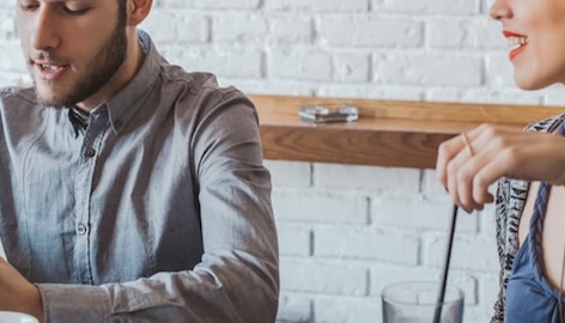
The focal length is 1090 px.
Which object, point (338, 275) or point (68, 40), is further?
point (338, 275)

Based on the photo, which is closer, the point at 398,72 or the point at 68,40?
the point at 68,40

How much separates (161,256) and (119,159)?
0.15 metres

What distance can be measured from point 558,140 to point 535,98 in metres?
1.07

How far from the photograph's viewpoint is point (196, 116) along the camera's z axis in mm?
1481

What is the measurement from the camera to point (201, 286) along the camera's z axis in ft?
4.04

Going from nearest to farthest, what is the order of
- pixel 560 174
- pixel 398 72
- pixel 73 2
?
pixel 560 174 → pixel 73 2 → pixel 398 72

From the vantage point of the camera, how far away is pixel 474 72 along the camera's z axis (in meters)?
2.10

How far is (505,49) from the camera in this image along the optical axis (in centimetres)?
208

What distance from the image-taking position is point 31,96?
1.60 m

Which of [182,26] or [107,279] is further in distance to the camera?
[182,26]

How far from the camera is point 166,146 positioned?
58.7 inches

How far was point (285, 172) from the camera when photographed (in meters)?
2.24

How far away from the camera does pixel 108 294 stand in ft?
3.94

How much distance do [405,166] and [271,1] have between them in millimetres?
439

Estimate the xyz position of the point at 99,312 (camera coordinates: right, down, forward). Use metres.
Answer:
(-0.20, 0.16, 1.17)

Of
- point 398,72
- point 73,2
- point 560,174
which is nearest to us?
point 560,174

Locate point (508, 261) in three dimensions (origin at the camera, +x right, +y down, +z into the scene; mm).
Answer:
(294, 130, 1425)

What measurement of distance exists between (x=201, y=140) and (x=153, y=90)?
0.43 feet

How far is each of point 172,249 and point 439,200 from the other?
83cm

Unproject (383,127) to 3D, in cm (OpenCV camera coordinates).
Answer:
(19, -6, 205)

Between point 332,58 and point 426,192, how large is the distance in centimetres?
33

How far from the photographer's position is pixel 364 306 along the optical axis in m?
2.24
